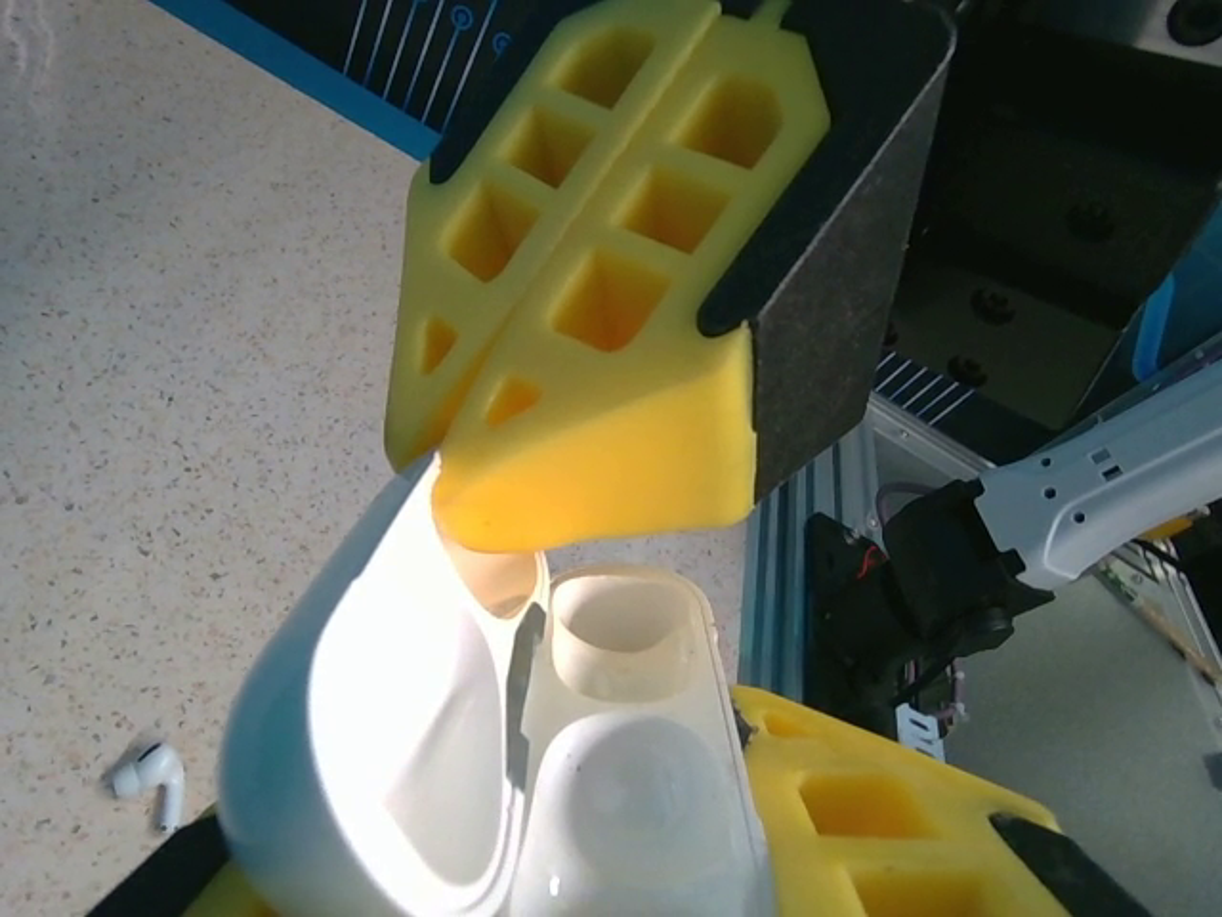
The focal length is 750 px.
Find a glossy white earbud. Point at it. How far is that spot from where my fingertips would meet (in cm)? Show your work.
Where the fingertips would meet: pixel (620, 730), depth ~ 9.3 cm
Glossy white earbud: pixel (155, 765), depth ~ 27.8 cm
Ahead = object depth - fingertip depth = 27.8 - 9.3 = 18.5 cm
Right of the fingertips ~ -17.4 cm
Down from the fingertips ~ 8.2 cm
Distance = sqrt(ahead**2 + right**2 + down**2) = sqrt(18.5**2 + (-17.4)**2 + 8.2**2) = 26.7 cm
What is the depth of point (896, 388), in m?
0.740
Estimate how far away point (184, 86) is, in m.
0.511
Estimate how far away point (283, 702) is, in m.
0.048
